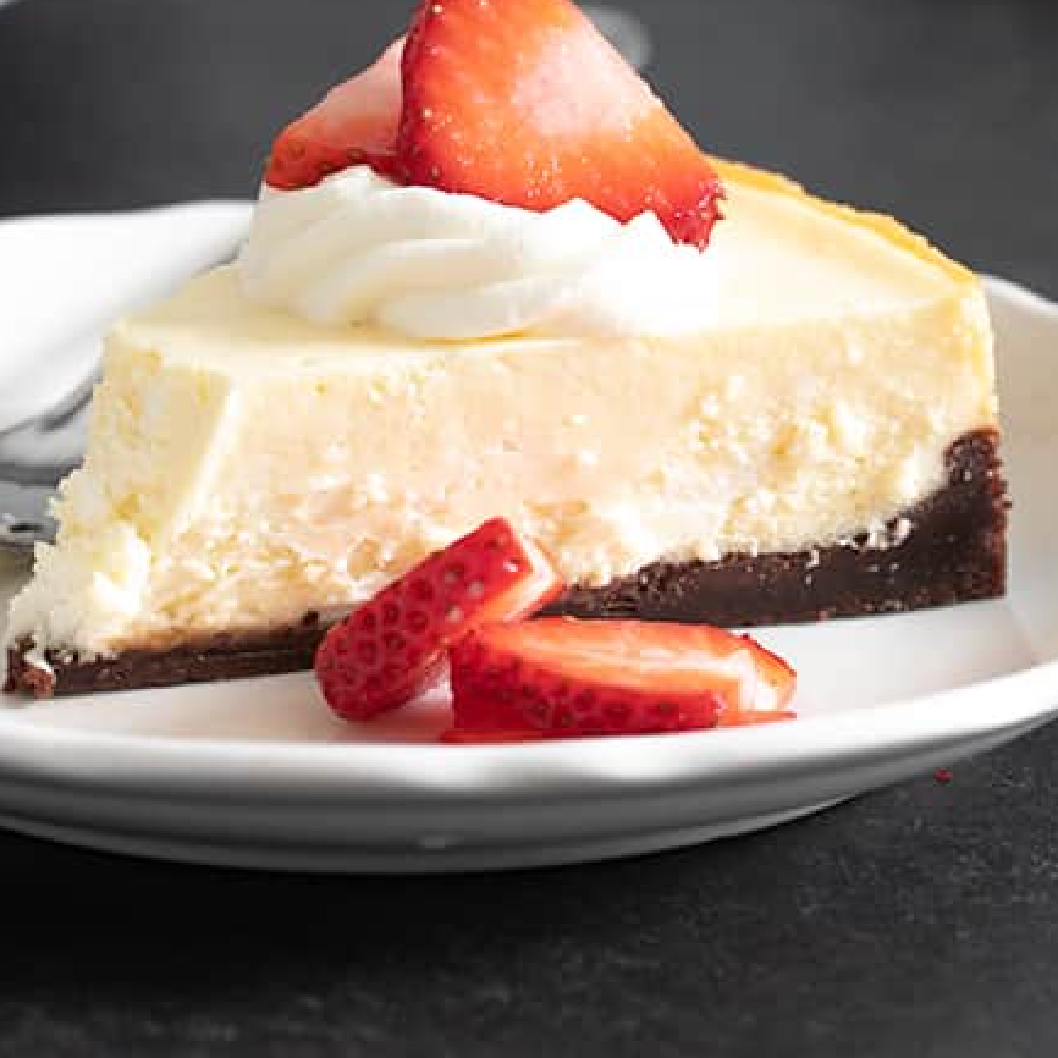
**Question:** From end to end, how long is the sliced strawberry at 609,680? [centimeters] Use a full sentence.
**Answer:** The estimated length of the sliced strawberry at 609,680 is 4 cm.

**Question:** length the chocolate brownie crust at 673,592 please
[centimeters] Use a full sentence.
**Answer:** From one end to the other, the chocolate brownie crust at 673,592 is roughly 11 cm.

